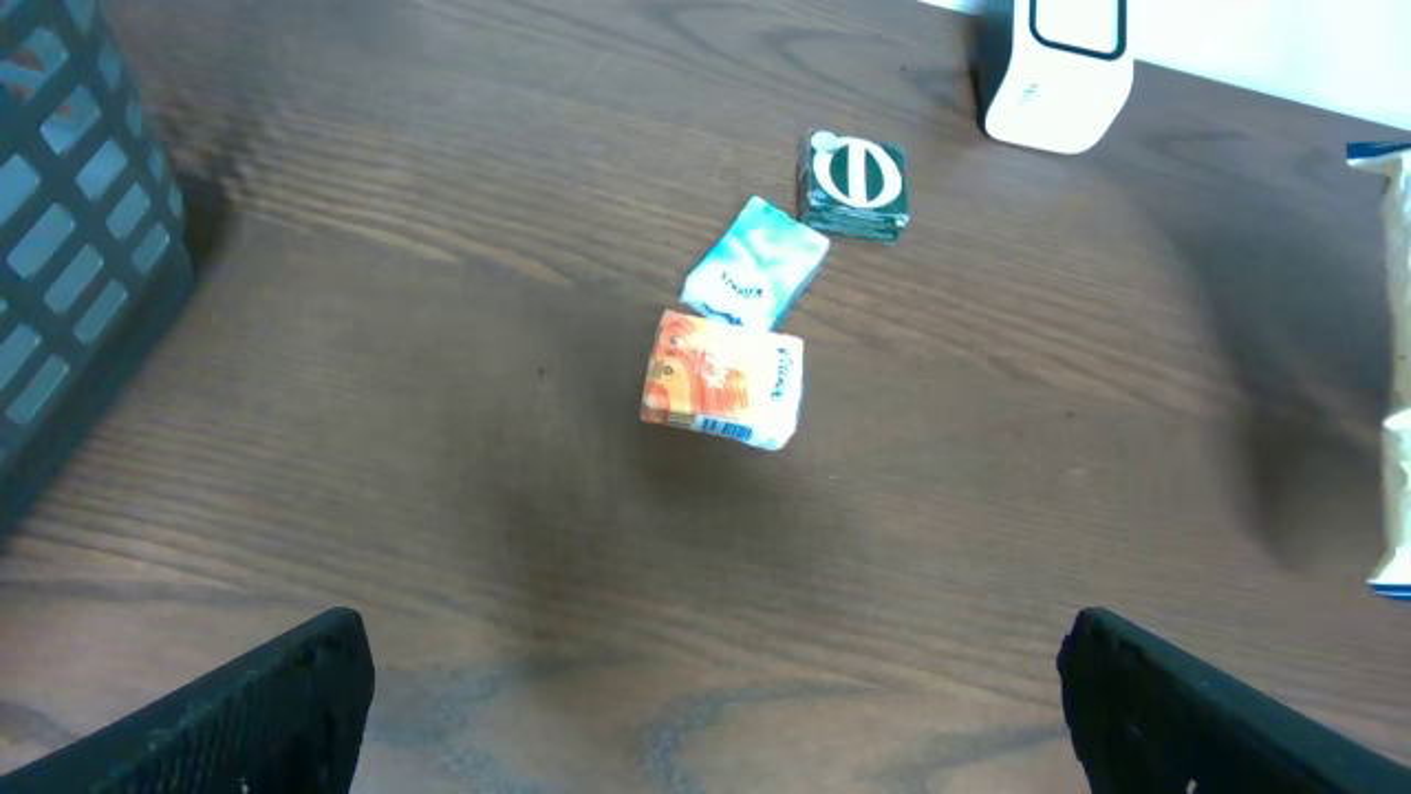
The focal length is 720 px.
What does the packet located at 746,283 measure across?

2.0 inches.

please estimate depth for the small barcode located at 737,431

13.6 inches.

